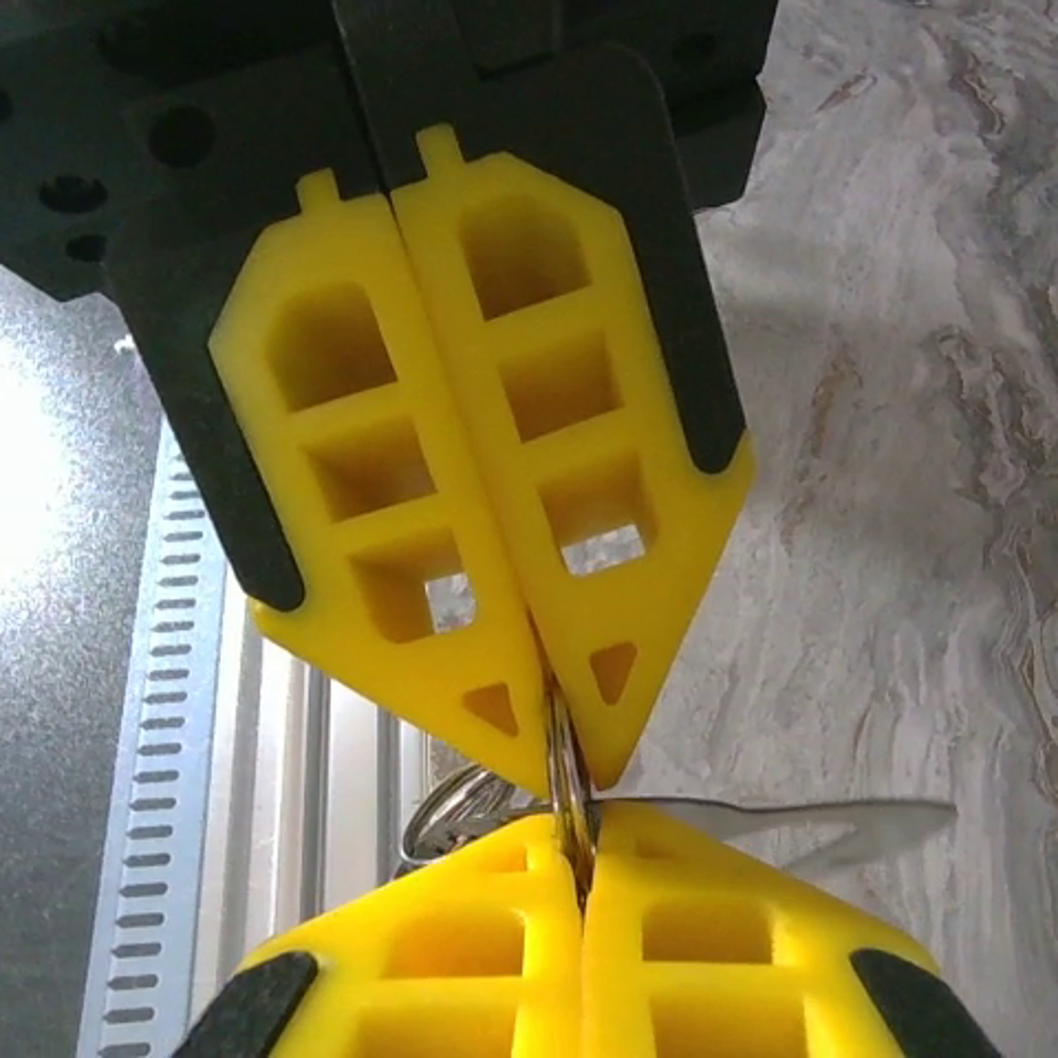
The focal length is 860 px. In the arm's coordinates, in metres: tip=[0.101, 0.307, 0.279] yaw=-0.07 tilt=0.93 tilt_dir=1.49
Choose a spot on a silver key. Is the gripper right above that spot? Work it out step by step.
Silver key: pixel (567, 785)
Going straight down, the gripper lands at: (569, 945)
Error right in the image: about -0.001 m
Error up in the image: about 0.005 m
Image right, in the arm's axes = (cos(yaw), sin(yaw)) = (cos(-0.07), sin(-0.07)) = (0.998, -0.070)
Image up, in the arm's axes = (-sin(yaw), cos(yaw)) = (0.070, 0.998)
Move = error right * image right + error up * image up = -0.001 * (0.998, -0.070) + 0.005 * (0.070, 0.998) = (-0.001, 0.005) m
Target = tip + move = (0.101, 0.307) + (-0.001, 0.005) = (0.100, 0.312) m
Length of the move = sqrt((-0.001)^2 + 0.005^2) = 0.005 m
Lined up (within 0.02 m)? 0.005 < 0.02, so yes
